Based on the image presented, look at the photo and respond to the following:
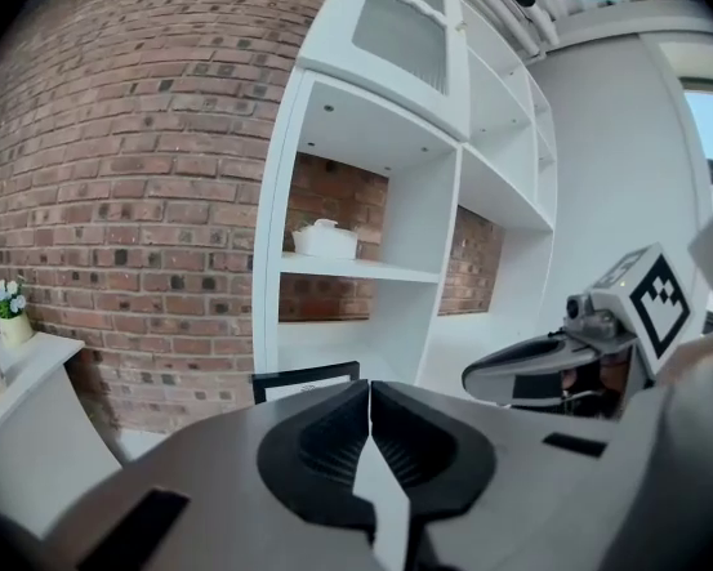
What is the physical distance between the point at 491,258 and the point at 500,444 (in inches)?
45.14

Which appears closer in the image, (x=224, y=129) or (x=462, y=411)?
(x=462, y=411)

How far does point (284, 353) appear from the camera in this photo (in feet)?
1.47

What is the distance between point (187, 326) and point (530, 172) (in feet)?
3.72

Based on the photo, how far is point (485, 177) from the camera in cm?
37.7

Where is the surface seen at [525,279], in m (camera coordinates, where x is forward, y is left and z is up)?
(0.700, -0.756, 0.028)

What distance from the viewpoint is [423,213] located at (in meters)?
0.36

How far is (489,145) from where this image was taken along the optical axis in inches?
21.90

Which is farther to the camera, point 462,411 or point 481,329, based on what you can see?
point 481,329

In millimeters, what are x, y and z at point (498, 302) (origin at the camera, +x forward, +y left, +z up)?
(819, -695, -84)

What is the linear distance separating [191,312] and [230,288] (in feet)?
0.43

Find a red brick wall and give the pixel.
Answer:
(123, 190)

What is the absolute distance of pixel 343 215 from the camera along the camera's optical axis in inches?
21.71

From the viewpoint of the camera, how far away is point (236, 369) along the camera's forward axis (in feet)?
1.69

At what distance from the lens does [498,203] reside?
0.51 m

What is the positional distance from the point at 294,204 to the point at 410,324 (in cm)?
42.0

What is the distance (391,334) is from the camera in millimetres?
451

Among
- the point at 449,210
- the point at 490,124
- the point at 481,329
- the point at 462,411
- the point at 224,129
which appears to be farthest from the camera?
the point at 481,329

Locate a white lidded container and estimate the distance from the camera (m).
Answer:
(321,239), 0.344 m
